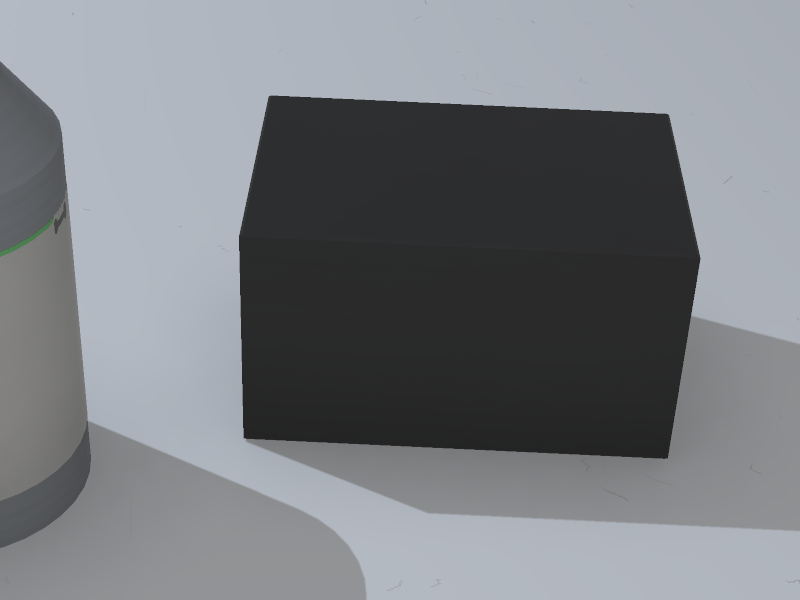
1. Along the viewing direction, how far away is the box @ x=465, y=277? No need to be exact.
Around 42 centimetres
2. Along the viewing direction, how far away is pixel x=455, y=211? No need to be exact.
Around 43 centimetres
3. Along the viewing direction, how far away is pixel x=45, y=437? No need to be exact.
Around 41 centimetres
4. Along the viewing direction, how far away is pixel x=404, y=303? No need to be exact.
Around 42 centimetres
